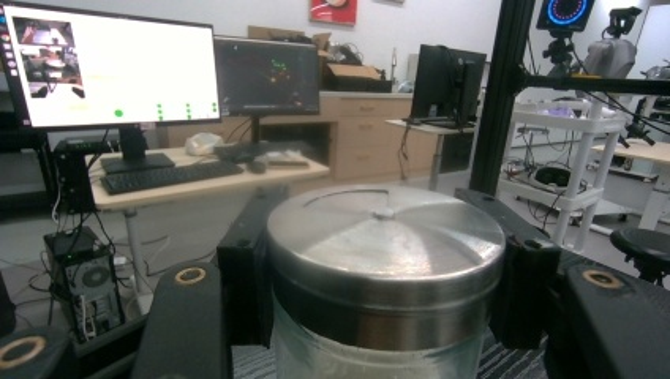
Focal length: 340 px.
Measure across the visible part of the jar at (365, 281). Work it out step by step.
Real size ~ 4.8 cm
Edges: (272, 281), (498, 281)
Size in the image = 498 - 272 = 226 px
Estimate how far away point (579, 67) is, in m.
1.119
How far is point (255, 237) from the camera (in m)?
0.076
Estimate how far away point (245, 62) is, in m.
1.406
